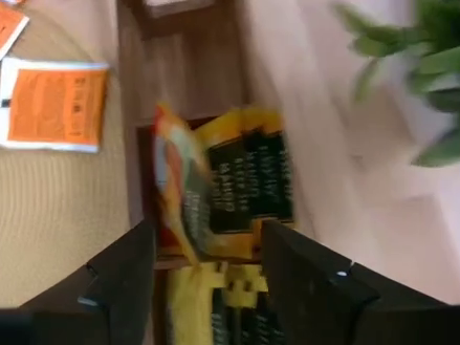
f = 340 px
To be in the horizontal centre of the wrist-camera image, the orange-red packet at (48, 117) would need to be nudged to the right.
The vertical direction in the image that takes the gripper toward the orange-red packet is up.
